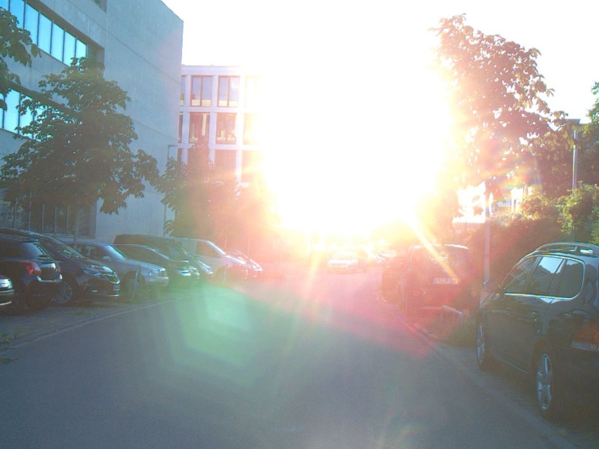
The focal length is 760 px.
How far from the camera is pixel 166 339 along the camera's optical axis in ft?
39.2

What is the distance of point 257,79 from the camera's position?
73.0m

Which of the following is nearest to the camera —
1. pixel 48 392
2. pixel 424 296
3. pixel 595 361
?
pixel 595 361

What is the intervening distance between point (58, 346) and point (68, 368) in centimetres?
201

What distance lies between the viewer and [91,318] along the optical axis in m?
14.9

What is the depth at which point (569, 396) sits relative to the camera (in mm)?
6260

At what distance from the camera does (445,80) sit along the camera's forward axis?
12.8 meters

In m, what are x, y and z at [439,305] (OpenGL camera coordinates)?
(2.97, -1.64, -16.14)

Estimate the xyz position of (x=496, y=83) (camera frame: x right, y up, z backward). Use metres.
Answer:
(3.27, 2.23, -12.67)

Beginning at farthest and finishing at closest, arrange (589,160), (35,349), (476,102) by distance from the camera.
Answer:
(589,160) → (476,102) → (35,349)

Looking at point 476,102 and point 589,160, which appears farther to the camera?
point 589,160

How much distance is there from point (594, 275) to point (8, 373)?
6.40 m

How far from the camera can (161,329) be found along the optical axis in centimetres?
1327

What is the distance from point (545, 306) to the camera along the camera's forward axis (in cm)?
697

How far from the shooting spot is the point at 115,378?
8.30 metres

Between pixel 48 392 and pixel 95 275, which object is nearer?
pixel 48 392

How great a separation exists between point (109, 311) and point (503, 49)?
31.8 feet

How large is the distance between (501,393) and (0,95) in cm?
796

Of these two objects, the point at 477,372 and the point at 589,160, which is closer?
the point at 477,372

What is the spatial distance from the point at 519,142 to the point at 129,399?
744cm

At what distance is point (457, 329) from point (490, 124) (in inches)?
126

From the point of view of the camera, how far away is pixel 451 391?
25.9 ft

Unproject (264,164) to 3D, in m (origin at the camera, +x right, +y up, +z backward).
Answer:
(-3.38, 5.41, -72.34)
